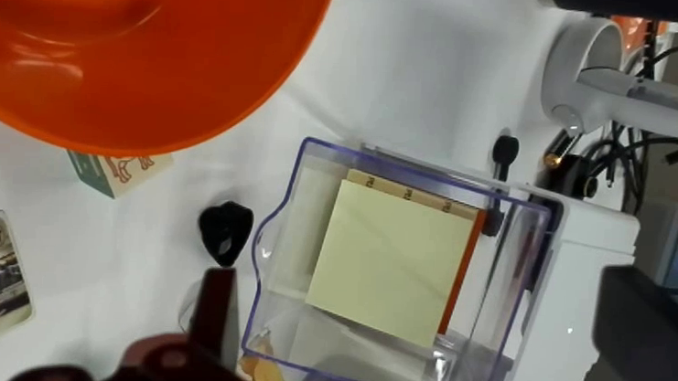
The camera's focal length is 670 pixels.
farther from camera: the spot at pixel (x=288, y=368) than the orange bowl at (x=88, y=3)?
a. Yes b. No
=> a.
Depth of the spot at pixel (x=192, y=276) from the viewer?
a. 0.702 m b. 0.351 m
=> b.
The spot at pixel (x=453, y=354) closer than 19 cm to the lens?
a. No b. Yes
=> a.
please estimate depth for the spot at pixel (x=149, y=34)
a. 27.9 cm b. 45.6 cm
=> a.
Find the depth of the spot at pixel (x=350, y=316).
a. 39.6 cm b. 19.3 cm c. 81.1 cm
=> a.
